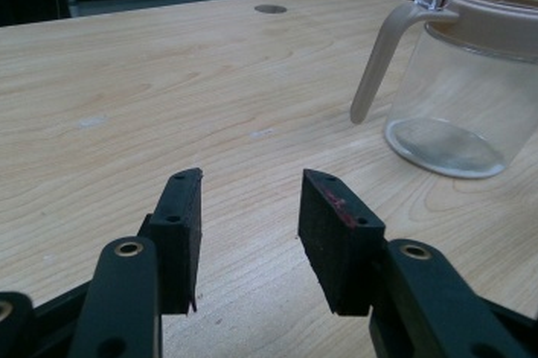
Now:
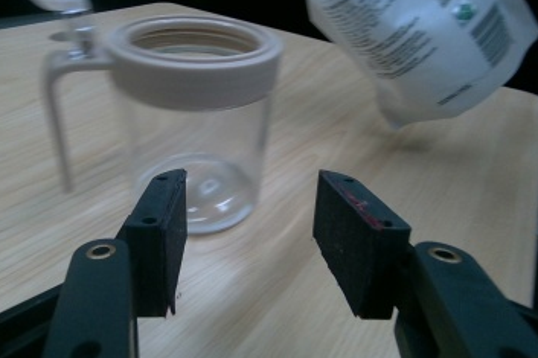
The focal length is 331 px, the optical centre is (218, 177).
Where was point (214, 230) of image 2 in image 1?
[471, 177]
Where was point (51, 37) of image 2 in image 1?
[257, 9]
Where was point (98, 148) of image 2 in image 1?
[338, 100]
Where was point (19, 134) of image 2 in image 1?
[268, 82]
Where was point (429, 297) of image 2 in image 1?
on the gripper
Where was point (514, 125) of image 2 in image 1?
out of view
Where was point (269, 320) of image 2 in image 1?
out of view
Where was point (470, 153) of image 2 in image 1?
out of view
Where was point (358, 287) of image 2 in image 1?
on the gripper
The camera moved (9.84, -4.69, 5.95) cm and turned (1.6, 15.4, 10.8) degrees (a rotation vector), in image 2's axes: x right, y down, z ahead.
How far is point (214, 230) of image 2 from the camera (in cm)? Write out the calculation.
In image 1: (471, 177)
Lens distortion: small
Without the rotation = (471, 177) rotated by (-1.6, -15.4, -10.8) degrees = (349, 153)
Parallax in x = 349 - 214 = 135 px
Pixels from centre = 349 - 218 = 131 px
Depth = (focal length * move right - pixels from centre * move ahead) / parallax = (331 * 9.84 - 131 * 5.95) / 135 = (3257.04 - 779.45) / 135 = 2477.59 / 135 = 18.4 cm
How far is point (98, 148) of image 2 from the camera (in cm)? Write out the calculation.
In image 1: (338, 100)
Lens distortion: small
Without the rotation = (338, 100) rotated by (-1.6, -15.4, -10.8) degrees = (230, 102)
Parallax in x = 230 - 98 = 132 px
Pixels from centre = 230 - 218 = 12 px
Depth = (focal length * move right - pixels from centre * move ahead) / parallax = (331 * 9.84 - 12 * 5.95) / 132 = (3257.04 - 71.4) / 132 = 3185.64 / 132 = 24.1 cm
